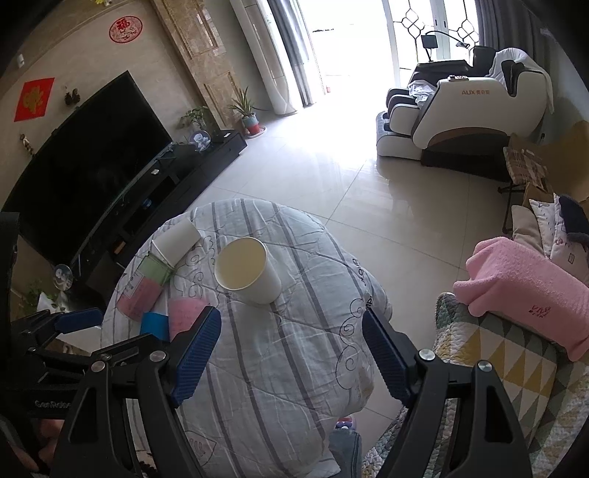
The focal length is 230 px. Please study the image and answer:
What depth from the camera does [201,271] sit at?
1.336 feet

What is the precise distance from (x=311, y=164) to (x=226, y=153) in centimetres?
82.9

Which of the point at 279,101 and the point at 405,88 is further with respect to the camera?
the point at 279,101

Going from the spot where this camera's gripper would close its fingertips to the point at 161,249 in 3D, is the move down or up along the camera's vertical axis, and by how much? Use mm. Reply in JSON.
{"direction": "up", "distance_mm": 40}

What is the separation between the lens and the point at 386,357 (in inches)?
3.50

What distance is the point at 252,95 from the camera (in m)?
2.294

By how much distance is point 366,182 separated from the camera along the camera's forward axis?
143.3cm

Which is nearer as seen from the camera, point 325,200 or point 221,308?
point 221,308

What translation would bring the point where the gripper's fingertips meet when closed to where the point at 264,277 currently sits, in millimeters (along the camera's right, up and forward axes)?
(-32, 5, 144)

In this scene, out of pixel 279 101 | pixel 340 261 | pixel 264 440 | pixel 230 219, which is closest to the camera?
pixel 264 440

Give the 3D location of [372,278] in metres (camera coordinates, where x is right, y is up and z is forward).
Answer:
(0.146, -0.048, 0.384)

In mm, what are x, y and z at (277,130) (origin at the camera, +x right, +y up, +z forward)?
(-134, 1298, 2185)

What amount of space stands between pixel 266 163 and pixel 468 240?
5.372 feet

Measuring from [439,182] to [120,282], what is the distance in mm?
1766

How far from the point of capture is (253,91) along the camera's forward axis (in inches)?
89.06

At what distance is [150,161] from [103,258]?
36.49 inches

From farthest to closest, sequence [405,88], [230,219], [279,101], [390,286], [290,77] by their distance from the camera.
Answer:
[279,101] > [290,77] > [405,88] > [390,286] > [230,219]

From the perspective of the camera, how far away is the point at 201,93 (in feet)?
5.521

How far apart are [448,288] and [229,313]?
1.051m

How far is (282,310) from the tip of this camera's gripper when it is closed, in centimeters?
20.1

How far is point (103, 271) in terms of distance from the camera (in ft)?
4.969

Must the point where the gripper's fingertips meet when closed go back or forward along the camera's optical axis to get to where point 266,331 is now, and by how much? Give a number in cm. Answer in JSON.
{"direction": "forward", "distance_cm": 18.4}

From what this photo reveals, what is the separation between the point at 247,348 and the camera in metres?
0.304

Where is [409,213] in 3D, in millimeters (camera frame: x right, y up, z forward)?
(712, 228, 1215)

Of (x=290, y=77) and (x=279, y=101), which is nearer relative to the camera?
(x=290, y=77)

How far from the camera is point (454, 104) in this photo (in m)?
0.838

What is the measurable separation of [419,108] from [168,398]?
1.640 metres
